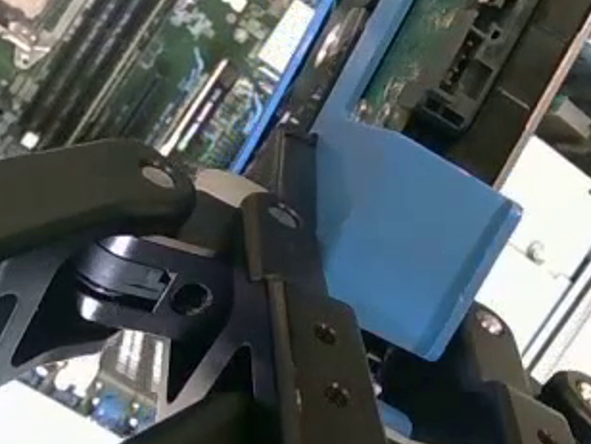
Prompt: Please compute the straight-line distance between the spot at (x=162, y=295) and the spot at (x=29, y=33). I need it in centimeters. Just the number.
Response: 36.5

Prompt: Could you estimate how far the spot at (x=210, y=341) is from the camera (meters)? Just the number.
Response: 0.116

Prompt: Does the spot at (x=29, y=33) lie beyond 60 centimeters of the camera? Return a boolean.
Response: False

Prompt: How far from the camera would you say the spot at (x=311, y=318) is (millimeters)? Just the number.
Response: 99

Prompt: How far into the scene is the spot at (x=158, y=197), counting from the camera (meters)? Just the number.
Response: 0.109

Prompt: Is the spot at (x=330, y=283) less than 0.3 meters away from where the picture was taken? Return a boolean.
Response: True

